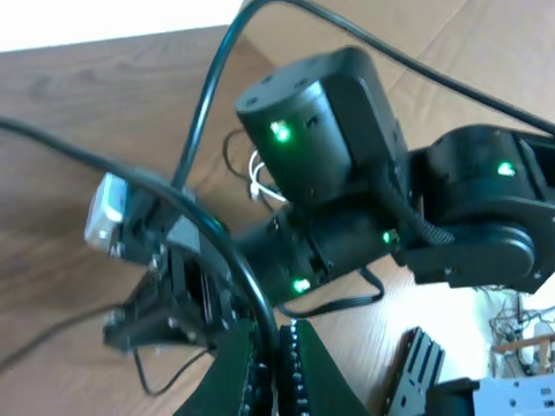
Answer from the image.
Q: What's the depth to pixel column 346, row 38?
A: ~32.9 in
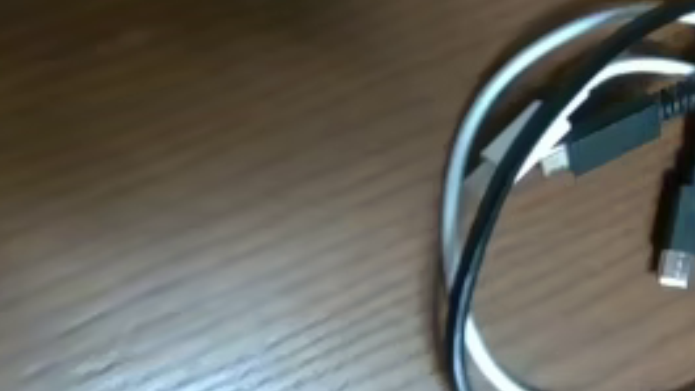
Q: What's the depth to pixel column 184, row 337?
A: ~6.4 in
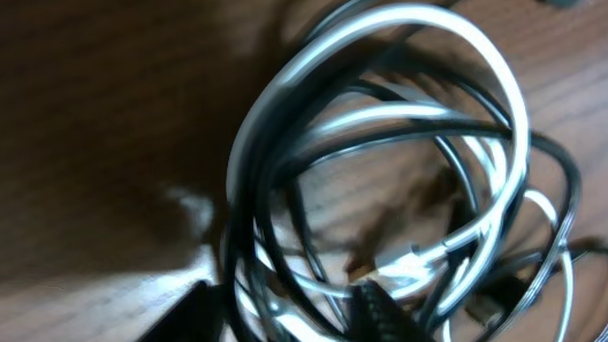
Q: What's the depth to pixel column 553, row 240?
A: ~6.9 in
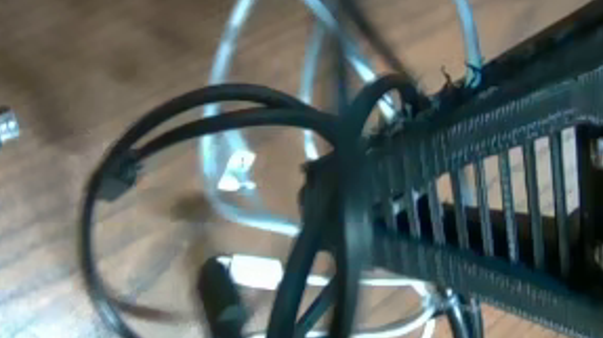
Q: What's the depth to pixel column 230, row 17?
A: ~10.3 in
